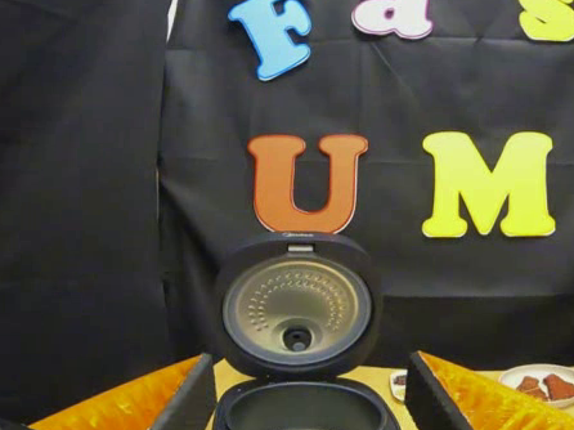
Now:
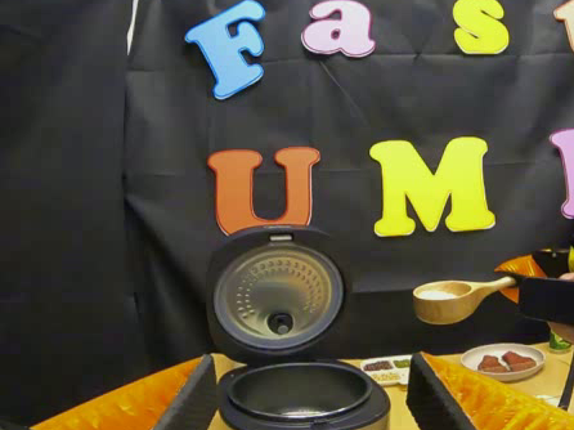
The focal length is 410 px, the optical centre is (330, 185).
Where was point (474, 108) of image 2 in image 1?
[539, 100]
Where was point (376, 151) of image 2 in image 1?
[429, 142]
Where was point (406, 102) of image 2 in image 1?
[465, 90]
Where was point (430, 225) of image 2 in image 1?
[484, 228]
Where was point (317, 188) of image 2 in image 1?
[363, 180]
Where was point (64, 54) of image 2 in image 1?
[98, 33]
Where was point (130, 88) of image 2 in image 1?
[169, 67]
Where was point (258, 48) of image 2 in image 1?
[305, 27]
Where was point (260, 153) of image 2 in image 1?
[304, 140]
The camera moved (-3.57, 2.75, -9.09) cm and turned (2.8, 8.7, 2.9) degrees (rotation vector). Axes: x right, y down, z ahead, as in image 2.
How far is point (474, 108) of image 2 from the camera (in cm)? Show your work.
Match in image 1: (539, 100)
Lens distortion: too large to triangulate
Depth ≈ 112.2 cm
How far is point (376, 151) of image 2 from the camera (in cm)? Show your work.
Match in image 1: (429, 142)
Lens distortion: too large to triangulate
Depth ≈ 113.3 cm
